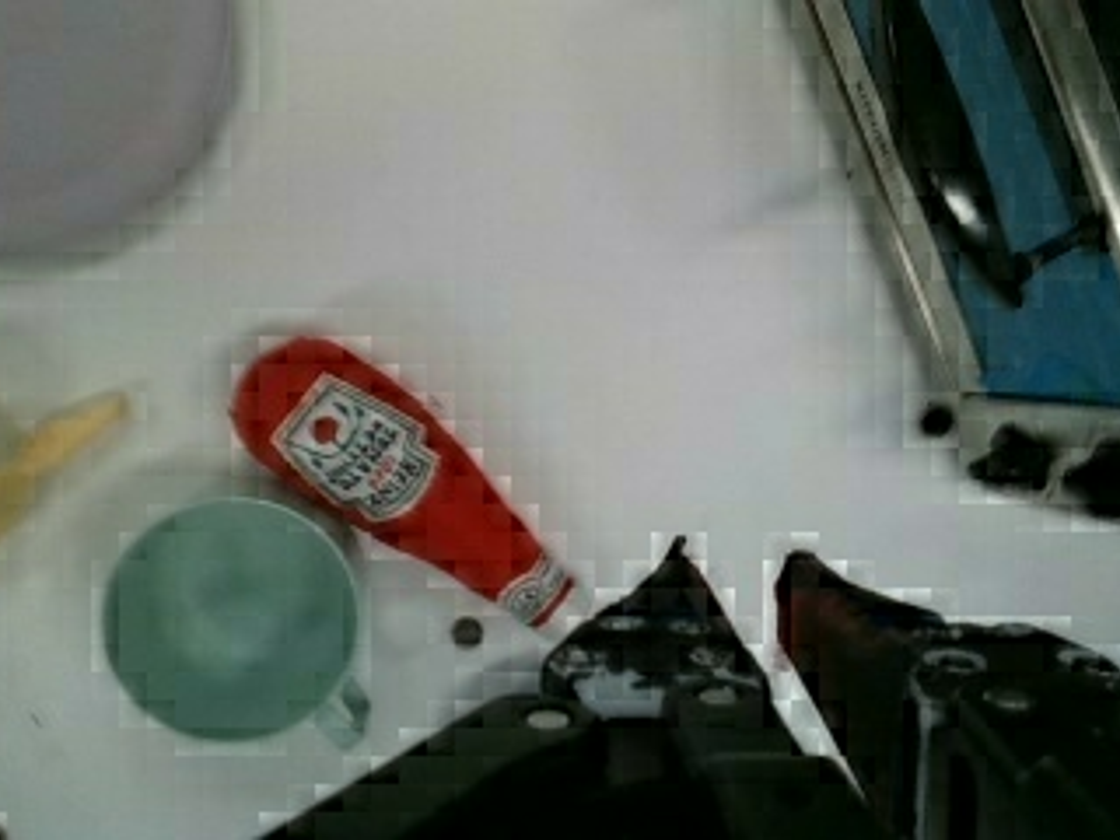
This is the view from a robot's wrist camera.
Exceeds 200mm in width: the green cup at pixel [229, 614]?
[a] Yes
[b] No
b
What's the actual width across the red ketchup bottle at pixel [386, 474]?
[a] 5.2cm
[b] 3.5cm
a
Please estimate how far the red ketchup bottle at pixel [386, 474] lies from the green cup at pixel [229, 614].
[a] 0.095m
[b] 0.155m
a
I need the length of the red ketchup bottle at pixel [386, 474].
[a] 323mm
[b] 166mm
b
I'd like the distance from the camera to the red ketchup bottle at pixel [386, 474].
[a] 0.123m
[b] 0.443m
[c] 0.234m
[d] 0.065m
b
